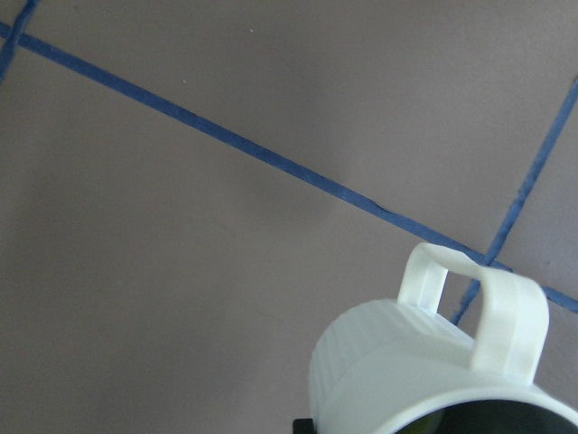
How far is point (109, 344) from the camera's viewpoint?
0.32 metres

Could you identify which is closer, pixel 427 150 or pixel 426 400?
pixel 426 400

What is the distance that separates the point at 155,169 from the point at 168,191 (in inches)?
0.72

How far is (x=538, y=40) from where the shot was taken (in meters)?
0.33

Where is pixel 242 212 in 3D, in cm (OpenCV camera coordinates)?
(-3.6, -0.6, 32.2)

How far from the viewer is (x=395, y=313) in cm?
19.2

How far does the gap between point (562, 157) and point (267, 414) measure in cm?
31.9

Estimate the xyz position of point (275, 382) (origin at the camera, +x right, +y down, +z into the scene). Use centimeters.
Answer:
(-1.2, 13.1, 34.0)

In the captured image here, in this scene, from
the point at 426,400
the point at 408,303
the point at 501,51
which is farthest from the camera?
the point at 501,51

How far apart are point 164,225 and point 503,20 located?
305 mm

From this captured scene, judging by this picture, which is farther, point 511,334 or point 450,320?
point 450,320

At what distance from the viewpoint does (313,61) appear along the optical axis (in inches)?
12.38

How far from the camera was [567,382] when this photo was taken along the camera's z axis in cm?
36.7

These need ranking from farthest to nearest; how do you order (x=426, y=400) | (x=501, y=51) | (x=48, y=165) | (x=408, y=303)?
(x=501, y=51), (x=48, y=165), (x=408, y=303), (x=426, y=400)

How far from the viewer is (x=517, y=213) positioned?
1.129 feet

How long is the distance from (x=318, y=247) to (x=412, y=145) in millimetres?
109

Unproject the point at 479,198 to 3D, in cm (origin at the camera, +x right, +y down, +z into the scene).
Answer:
(15.3, -1.7, 33.9)

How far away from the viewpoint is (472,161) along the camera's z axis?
33.5 cm

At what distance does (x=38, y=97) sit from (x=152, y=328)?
7.40 inches

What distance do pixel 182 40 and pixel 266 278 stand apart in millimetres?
187

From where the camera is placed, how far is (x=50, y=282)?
31.3cm

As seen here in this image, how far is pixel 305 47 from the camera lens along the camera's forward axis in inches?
12.31
